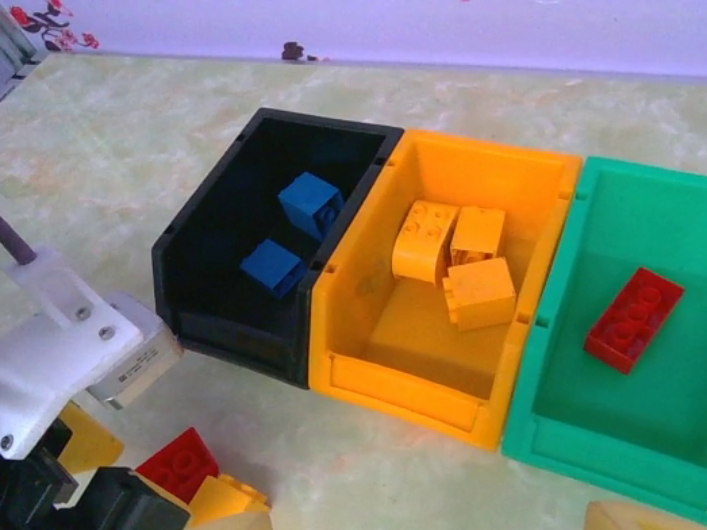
Is the orange lego @ x=421, y=250 more likely than the orange bin @ x=391, y=354 to fit entirely within the robot hand?
yes
Starting at the middle of the photo, does the path to the green container @ x=686, y=433 head away from or towards the right border?
towards
For a product photo, which of the orange bin @ x=391, y=354 or the orange lego @ x=421, y=250 would need the bigger light tent?
the orange bin
Which image direction, left or right, takes a centred tool toward the green container @ x=686, y=433?
right
